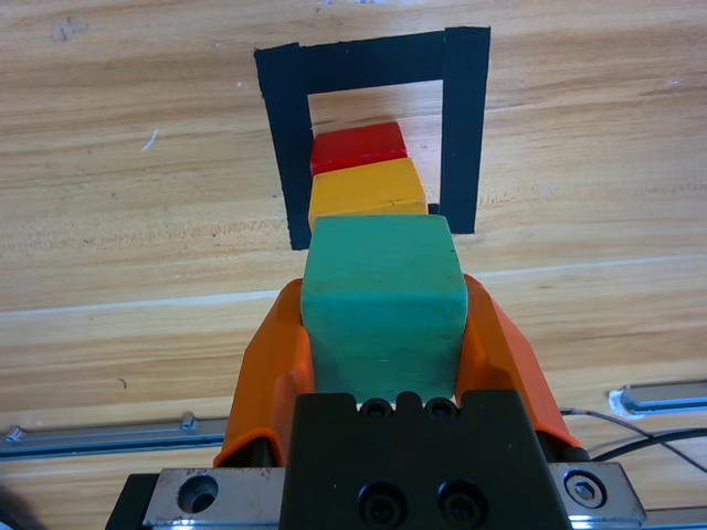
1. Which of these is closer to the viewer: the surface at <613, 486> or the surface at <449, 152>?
surface at <613, 486>
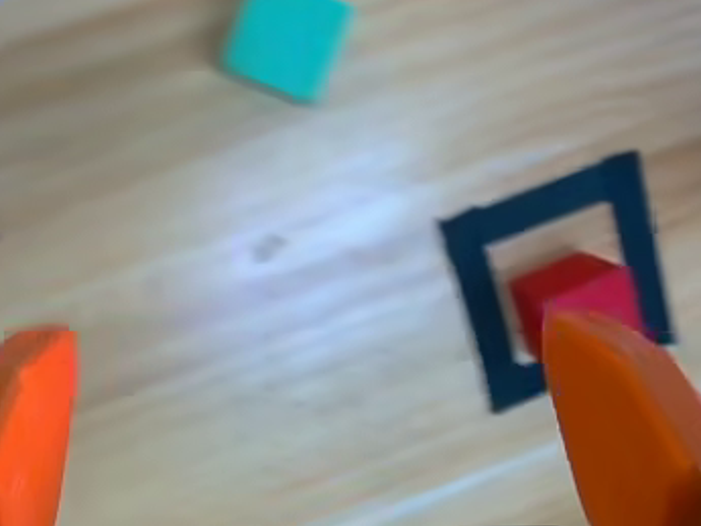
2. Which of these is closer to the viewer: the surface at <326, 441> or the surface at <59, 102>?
surface at <59, 102>
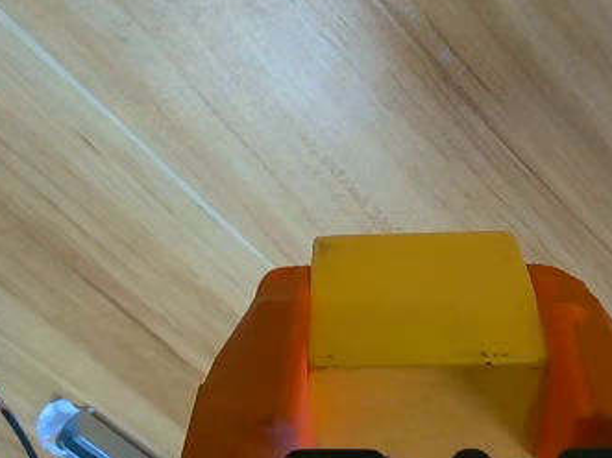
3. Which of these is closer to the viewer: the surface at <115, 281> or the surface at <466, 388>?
surface at <466, 388>
